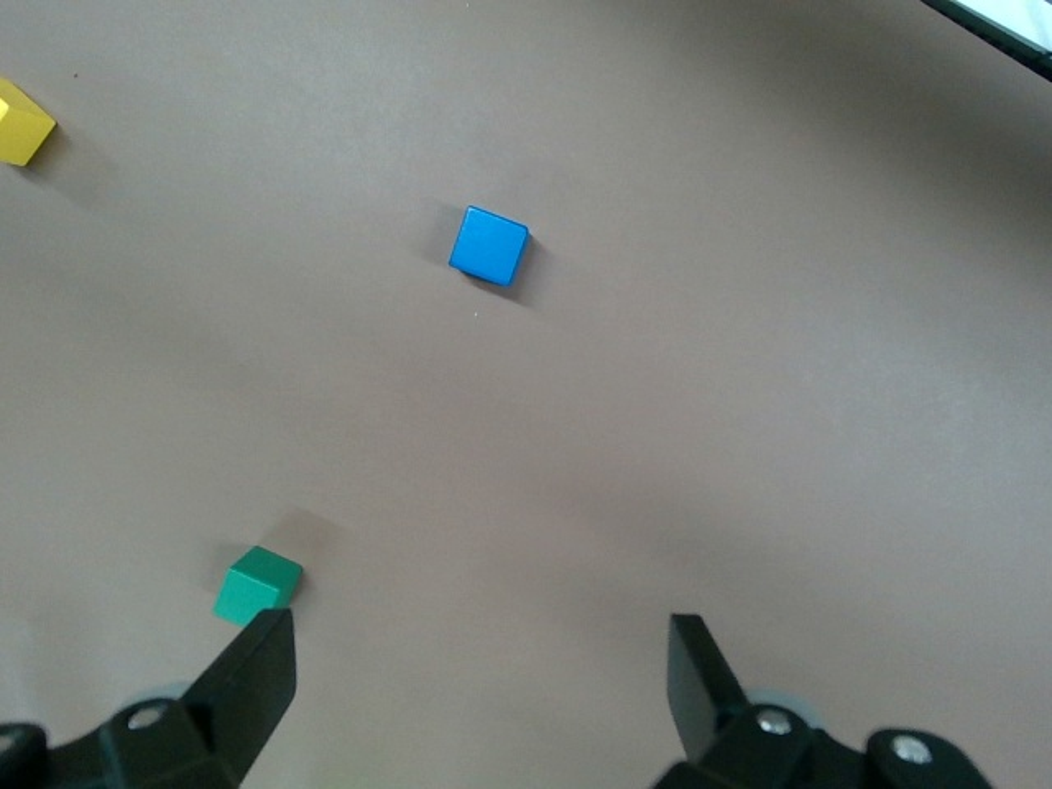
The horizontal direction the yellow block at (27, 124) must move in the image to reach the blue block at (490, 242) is right.
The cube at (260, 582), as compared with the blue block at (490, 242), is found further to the left in the image.
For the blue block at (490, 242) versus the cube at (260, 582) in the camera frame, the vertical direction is up.
